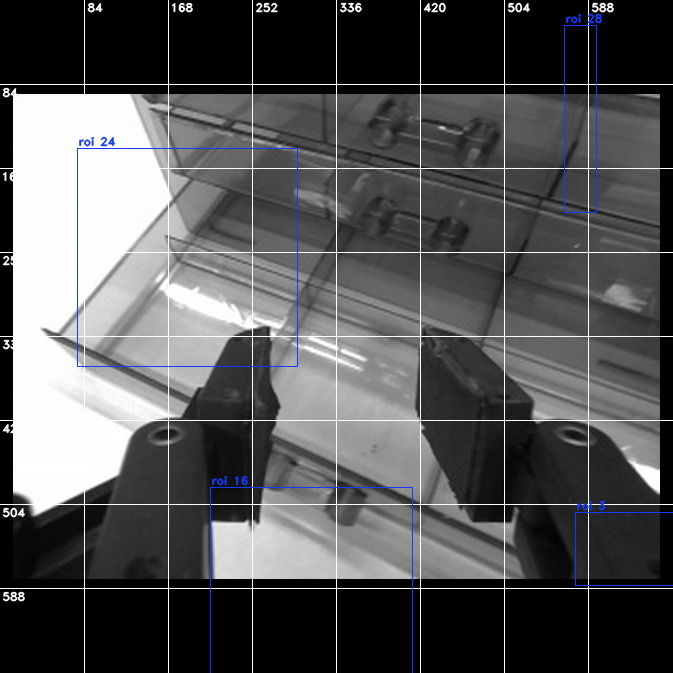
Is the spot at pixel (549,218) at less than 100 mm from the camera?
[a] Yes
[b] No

b

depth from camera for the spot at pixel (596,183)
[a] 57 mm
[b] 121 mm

b

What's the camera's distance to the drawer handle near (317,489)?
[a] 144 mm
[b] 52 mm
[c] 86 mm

a

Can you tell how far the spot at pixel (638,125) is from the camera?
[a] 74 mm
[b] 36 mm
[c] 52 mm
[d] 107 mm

d

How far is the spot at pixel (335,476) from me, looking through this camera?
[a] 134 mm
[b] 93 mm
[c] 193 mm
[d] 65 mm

a

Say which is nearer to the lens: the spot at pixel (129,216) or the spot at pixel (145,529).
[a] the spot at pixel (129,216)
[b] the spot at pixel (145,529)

b

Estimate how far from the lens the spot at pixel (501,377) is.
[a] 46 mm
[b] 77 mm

b

